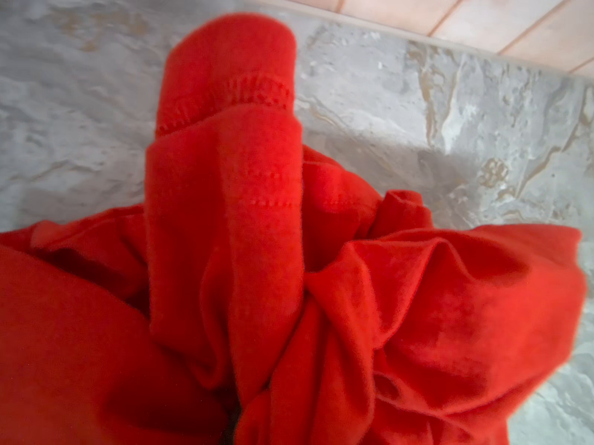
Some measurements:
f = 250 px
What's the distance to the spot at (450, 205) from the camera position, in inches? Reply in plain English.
Along the camera's viewing axis, the spot at (450, 205) is 5.8 in out.
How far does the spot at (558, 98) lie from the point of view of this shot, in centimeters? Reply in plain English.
From the viewpoint of this photo, the spot at (558, 98) is 18.4 cm away.
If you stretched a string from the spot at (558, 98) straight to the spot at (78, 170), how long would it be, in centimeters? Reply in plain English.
The Euclidean distance from the spot at (558, 98) to the spot at (78, 170) measures 29.0 cm.
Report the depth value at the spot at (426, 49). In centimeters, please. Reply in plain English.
The z-distance from the camera to the spot at (426, 49) is 15.6 cm.
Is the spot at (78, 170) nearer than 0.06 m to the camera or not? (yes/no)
no
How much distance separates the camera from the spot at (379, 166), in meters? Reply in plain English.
Measured from the camera, the spot at (379, 166) is 0.137 m away.
